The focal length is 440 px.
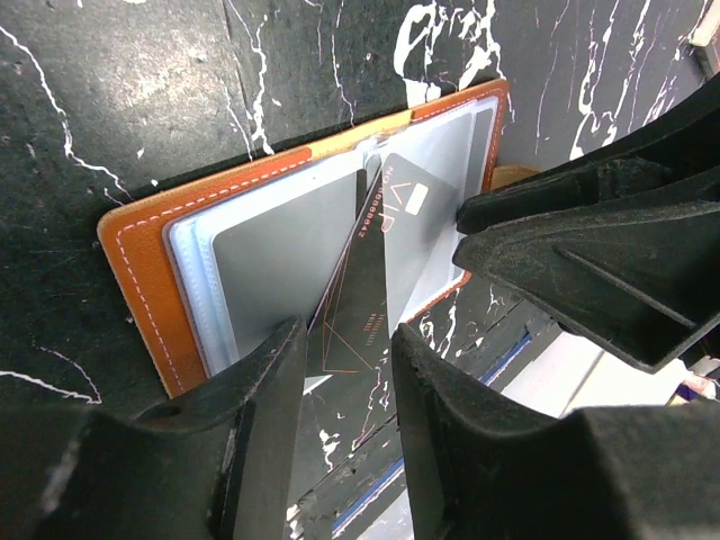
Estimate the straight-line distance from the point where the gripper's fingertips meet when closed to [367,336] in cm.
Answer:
4.6

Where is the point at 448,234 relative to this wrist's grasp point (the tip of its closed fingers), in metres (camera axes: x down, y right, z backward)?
(-0.036, 0.045, -0.047)

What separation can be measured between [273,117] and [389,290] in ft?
0.303

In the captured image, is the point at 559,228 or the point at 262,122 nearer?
the point at 262,122

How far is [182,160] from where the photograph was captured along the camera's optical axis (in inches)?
4.11

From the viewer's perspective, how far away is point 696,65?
35.3cm

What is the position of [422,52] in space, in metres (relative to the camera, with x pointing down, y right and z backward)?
(-0.071, 0.023, -0.141)

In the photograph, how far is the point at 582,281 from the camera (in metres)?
0.155

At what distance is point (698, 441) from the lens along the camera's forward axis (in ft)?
0.105

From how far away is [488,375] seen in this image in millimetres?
367

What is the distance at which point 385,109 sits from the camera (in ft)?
0.465

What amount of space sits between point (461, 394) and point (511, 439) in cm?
4.1

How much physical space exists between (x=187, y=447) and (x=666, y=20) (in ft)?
1.144

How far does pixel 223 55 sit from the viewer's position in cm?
9.9

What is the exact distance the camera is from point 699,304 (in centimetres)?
14.0

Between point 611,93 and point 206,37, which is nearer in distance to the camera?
point 206,37

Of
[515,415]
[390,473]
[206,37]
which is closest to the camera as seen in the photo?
[515,415]

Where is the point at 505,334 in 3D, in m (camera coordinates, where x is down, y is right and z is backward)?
(0.049, 0.122, -0.349)

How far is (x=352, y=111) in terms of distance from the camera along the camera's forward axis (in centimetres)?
13.3

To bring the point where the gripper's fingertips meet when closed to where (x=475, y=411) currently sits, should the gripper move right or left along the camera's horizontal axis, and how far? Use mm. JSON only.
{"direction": "right", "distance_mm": 22}

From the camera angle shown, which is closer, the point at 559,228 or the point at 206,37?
the point at 206,37

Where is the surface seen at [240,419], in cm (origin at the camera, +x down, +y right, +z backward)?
(2.3, -1.8, -7.0)

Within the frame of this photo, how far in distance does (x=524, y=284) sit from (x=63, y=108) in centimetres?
14.7

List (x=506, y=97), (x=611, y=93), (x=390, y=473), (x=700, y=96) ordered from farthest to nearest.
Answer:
1. (x=390, y=473)
2. (x=611, y=93)
3. (x=506, y=97)
4. (x=700, y=96)

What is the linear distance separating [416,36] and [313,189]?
0.058m

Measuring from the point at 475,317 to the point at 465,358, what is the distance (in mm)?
41

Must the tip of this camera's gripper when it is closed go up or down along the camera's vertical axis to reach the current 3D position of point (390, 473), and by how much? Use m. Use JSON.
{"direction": "down", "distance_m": 0.126}
